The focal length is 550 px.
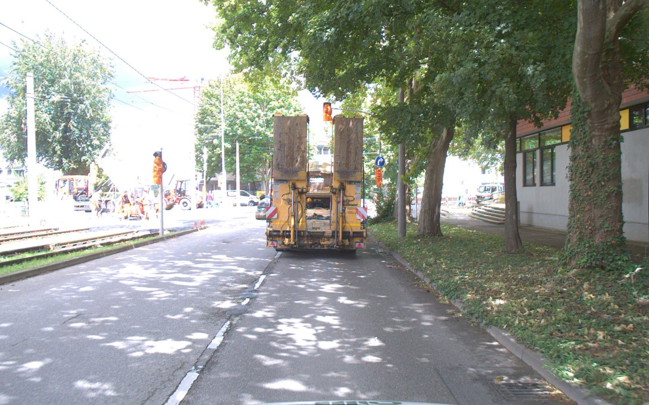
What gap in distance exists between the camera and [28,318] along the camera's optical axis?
22.2 feet

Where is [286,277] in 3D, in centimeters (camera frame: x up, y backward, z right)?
(-146, -1066, -85)

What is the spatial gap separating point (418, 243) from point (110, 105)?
6134 centimetres

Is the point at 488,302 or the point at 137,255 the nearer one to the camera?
the point at 488,302

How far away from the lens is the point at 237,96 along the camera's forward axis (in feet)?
194

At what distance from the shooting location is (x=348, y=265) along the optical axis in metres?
12.7

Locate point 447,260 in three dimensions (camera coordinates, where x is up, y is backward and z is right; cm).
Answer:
(-120, -1131, 243)

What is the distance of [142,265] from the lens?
12132 millimetres

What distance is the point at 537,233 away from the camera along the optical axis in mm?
20736

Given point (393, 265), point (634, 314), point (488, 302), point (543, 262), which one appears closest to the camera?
point (634, 314)

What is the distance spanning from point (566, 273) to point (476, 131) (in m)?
3.30

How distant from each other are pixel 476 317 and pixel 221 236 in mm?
15661

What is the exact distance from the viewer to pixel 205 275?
10.6m

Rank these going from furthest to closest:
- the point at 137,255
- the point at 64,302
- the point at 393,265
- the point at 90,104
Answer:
the point at 90,104, the point at 137,255, the point at 393,265, the point at 64,302

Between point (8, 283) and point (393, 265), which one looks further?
point (393, 265)

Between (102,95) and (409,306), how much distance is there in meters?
62.4

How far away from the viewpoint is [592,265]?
298 inches

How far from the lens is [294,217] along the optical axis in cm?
1328

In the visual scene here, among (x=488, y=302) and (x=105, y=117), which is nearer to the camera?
(x=488, y=302)

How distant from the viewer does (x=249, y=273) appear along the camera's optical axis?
1094cm

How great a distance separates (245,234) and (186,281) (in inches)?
510

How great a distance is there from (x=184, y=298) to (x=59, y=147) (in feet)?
191

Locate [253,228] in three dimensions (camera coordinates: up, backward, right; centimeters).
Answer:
(-137, -2644, -368)
